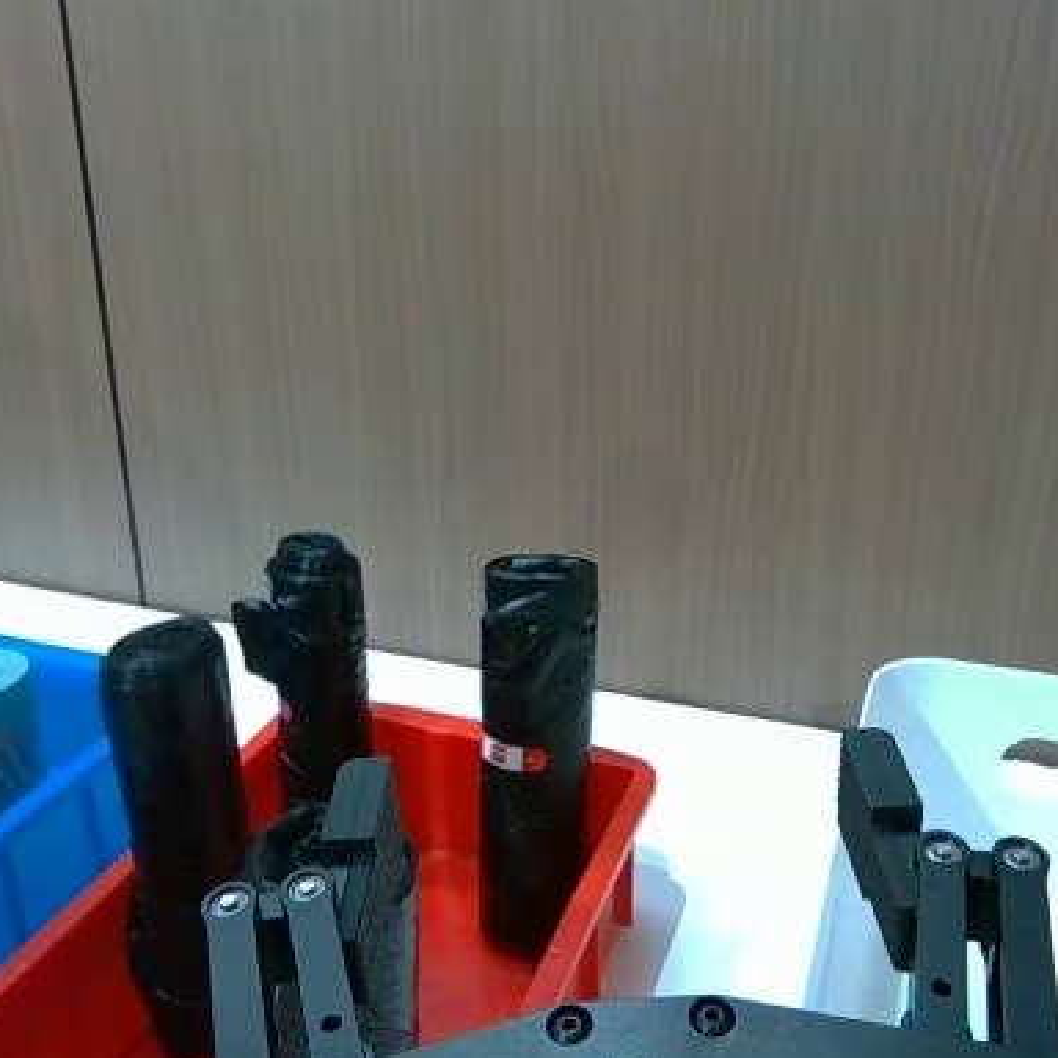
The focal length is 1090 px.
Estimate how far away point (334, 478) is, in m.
0.66
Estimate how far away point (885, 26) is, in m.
0.50
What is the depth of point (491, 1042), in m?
0.11
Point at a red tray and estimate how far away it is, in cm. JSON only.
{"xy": [50, 1026], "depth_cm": 36.1}
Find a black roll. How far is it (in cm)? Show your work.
Pixel: (538, 621)
Endpoints: (483, 753), (588, 753)
Span in the image = 588 − 483 = 105 px
True span ≈ 4.2 cm
Distance from the camera = focal length × true span ÷ span in the image = 1090 × 4.2 ÷ 105 = 43.6 cm
